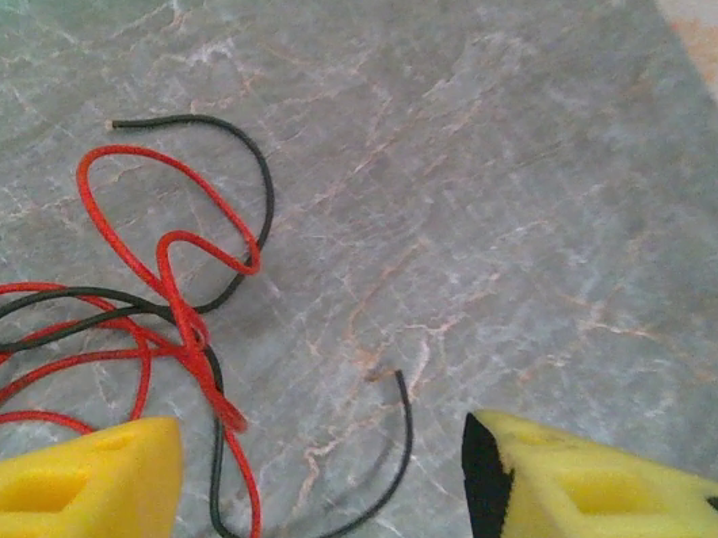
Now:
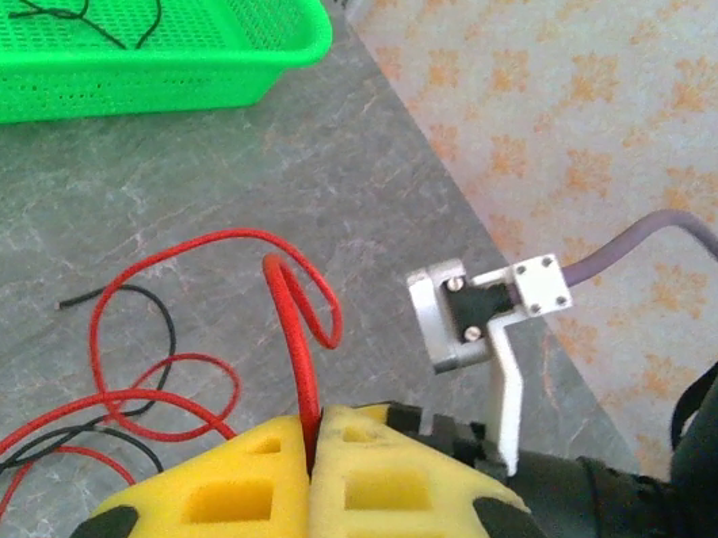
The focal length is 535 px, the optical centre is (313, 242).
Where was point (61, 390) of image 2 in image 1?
[60, 222]
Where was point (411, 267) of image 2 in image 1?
[571, 79]
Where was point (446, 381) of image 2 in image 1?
[622, 240]
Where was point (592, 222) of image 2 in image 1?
out of view
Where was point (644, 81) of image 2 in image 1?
out of view
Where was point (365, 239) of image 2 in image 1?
[507, 34]
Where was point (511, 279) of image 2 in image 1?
moved
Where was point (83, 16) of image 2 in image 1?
out of view
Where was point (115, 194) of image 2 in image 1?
out of view
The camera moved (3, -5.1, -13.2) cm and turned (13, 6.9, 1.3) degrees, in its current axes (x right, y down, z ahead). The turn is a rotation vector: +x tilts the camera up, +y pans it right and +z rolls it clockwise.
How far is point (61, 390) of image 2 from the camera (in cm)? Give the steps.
In image 1: (60, 222)
Lens distortion: small
With the camera's turn undone = (60, 222) rotated by (-13, -6.9, -1.3) degrees = (-29, 355)
Parallax in x = -29 - 61 = -90 px
Pixels from centre = -29 - 313 = -342 px
Depth = (focal length * move right - pixels from centre * move ahead) / parallax = (535 * 3 - (-342) * (-13.2)) / (-90) = (1605 - 4514.4) / (-90) = -2909.4 / (-90) = 32.3 cm
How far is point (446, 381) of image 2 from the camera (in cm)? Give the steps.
In image 1: (622, 240)
Lens distortion: small
With the camera's turn undone = (622, 240) rotated by (-13, -6.9, -1.3) degrees = (548, 354)
Parallax in x = 548 - 446 = 102 px
Pixels from centre = 548 - 313 = 235 px
Depth = (focal length * move right - pixels from centre * move ahead) / parallax = (535 * 3 - 235 * (-13.2)) / 102 = (1605 - (-3102)) / 102 = 4707 / 102 = 46.1 cm
